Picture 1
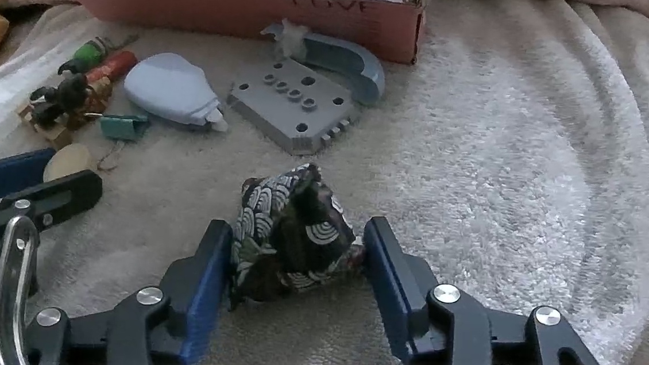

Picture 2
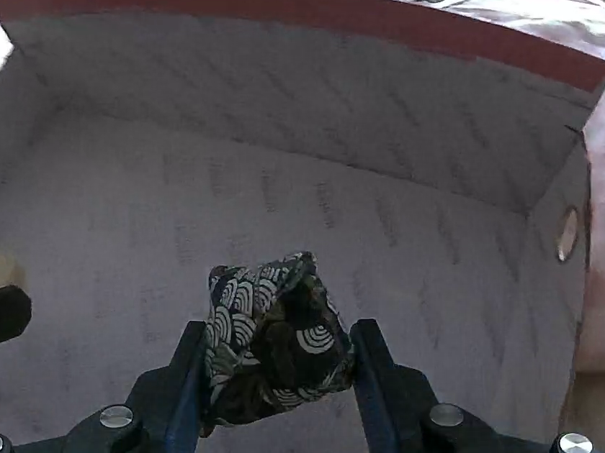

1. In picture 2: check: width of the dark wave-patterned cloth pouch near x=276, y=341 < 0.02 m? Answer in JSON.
{"value": false}
